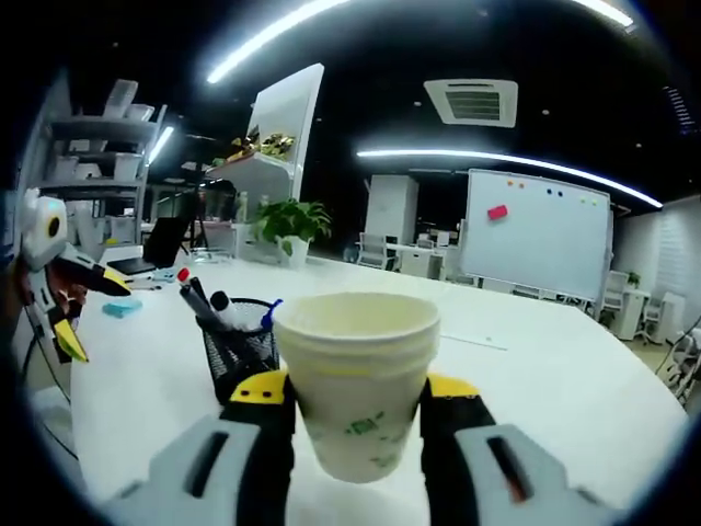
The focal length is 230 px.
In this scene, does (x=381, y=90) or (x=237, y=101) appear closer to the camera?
(x=381, y=90)

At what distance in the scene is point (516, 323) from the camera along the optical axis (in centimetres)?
50.4

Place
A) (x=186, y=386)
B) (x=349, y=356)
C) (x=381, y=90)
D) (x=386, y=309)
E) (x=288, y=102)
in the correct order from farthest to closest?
(x=381, y=90) → (x=288, y=102) → (x=186, y=386) → (x=386, y=309) → (x=349, y=356)

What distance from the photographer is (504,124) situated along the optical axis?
2.00 meters

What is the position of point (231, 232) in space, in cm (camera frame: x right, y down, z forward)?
(-63.1, -14.9, 100.3)

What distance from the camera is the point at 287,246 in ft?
2.98

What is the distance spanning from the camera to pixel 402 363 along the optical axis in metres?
0.07

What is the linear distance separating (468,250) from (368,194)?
16.733 ft

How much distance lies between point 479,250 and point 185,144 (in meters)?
1.61

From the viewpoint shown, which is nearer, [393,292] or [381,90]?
[393,292]

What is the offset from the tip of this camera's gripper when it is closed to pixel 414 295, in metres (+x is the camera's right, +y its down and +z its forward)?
(0.164, 0.048, 0.598)

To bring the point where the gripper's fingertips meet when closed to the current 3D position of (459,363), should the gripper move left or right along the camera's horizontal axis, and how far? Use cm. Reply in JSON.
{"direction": "right", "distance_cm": 14.9}

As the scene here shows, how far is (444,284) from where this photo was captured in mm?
953

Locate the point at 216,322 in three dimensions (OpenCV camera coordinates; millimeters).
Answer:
(-119, 49, 160)

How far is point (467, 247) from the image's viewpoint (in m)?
1.15

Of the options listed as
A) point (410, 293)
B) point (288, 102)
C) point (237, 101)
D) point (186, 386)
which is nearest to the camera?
point (186, 386)

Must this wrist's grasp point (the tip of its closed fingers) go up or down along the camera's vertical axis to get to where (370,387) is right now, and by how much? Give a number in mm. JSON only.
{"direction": "up", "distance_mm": 17}

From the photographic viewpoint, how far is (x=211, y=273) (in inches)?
27.14

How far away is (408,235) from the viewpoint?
5764 mm

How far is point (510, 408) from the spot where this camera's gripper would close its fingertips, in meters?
0.23

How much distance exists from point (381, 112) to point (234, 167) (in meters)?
2.48

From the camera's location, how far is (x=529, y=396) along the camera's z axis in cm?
21.6

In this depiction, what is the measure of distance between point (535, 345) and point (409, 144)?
13.328 ft

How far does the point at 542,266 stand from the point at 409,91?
2429mm

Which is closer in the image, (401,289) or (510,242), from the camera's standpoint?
(401,289)

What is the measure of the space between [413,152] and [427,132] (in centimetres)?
71.2

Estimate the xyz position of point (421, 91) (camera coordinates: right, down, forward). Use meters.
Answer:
(0.718, -2.023, 2.100)
